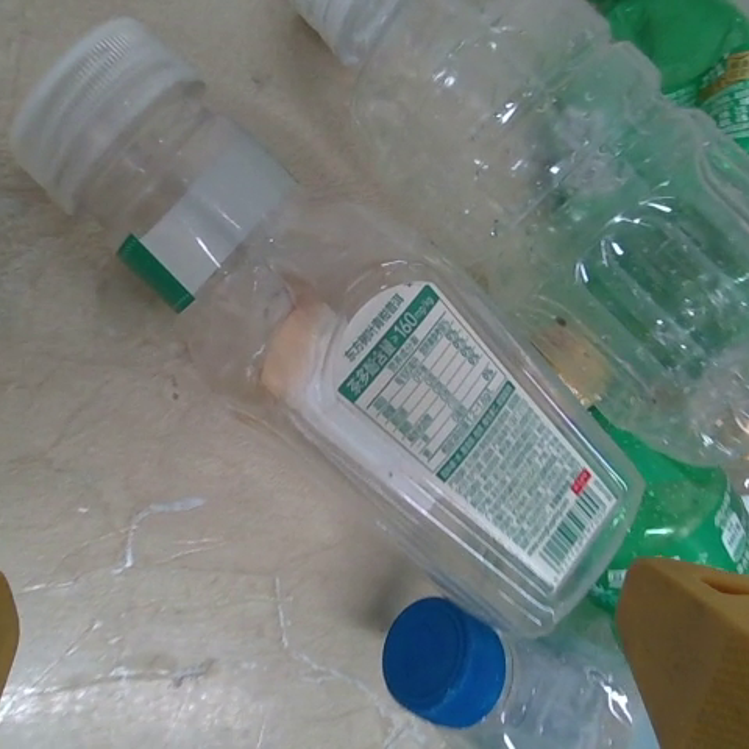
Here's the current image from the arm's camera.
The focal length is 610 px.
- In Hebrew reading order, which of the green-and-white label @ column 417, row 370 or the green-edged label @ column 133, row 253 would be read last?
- the green-edged label
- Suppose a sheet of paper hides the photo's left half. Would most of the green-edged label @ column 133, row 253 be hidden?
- yes
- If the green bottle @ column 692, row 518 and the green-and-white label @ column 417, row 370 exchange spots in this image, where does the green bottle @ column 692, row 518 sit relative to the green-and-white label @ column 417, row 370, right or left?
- left
